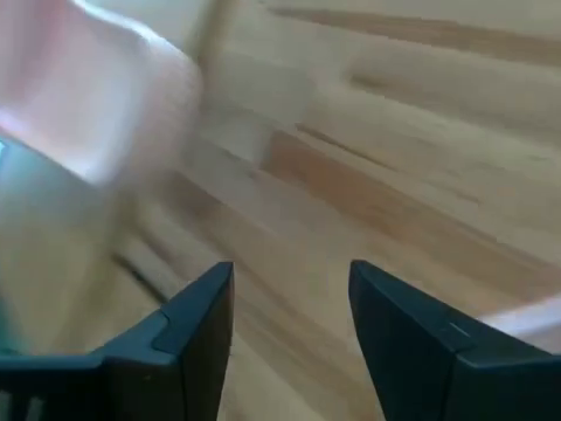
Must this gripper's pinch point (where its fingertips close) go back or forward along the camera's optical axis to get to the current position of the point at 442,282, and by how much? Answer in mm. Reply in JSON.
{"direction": "forward", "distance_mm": 130}

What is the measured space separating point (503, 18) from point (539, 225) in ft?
0.442

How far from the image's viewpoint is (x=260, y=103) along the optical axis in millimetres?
348

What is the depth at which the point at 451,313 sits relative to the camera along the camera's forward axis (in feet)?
0.240

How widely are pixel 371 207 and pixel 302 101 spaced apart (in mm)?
113

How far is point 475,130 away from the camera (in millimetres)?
245

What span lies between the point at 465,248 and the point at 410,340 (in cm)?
18.5

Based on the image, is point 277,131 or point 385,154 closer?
point 385,154

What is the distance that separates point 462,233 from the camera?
238 millimetres

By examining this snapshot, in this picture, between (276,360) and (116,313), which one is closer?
(276,360)

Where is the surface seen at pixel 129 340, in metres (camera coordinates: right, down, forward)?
(-0.025, 0.021, 0.060)

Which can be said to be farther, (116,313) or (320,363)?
(116,313)

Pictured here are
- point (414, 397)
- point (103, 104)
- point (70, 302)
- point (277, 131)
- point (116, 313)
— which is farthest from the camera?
point (70, 302)

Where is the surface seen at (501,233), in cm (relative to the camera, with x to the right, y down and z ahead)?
(13.0, 1.3, 22.7)

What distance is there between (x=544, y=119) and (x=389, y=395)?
0.703 feet

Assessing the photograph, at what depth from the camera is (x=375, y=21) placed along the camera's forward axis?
298 millimetres

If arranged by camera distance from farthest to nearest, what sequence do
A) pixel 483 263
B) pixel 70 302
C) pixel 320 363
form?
pixel 70 302 > pixel 320 363 > pixel 483 263

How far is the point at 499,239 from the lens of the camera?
8.93 inches

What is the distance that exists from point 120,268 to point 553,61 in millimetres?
422

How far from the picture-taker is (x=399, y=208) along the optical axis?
0.262 meters

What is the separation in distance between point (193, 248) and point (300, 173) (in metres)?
0.132

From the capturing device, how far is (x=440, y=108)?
259 mm

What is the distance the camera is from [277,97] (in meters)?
0.338

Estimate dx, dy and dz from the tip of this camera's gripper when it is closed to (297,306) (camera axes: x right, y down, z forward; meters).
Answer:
(0.008, 0.055, 0.181)

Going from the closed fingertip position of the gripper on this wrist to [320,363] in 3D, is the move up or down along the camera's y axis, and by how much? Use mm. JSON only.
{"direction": "down", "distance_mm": 91}

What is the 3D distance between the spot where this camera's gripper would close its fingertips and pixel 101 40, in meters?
0.149

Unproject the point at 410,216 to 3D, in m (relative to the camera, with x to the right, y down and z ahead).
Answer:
(0.087, 0.004, 0.257)
